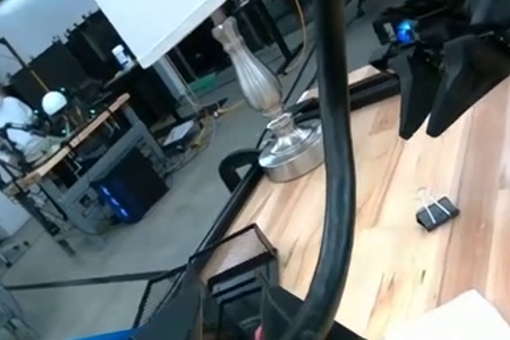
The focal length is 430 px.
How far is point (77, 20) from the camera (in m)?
4.480
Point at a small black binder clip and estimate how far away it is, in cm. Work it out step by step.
Pixel: (437, 211)
Edges: (418, 223), (444, 197)
Span in pixels = sqrt((444 - 418)**2 + (223 - 197)**2) = 37 px
Actual span ~ 3.7 cm
Distance from the camera = focal length * actual span / span in pixels = 430 * 3.7 / 37 = 43.0 cm
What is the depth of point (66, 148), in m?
3.383
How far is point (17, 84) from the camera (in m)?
3.932
